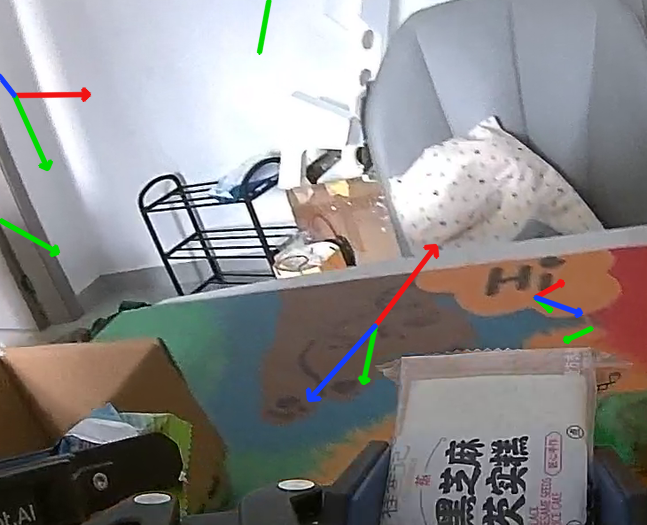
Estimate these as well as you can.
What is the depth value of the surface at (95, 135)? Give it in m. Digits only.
2.704

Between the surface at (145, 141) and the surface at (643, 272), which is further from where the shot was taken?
surface at (145, 141)

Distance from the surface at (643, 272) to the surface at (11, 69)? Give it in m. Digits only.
2.943

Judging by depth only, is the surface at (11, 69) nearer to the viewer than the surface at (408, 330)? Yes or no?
no

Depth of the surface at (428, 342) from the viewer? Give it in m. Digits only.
0.435

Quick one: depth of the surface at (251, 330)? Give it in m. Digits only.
0.546

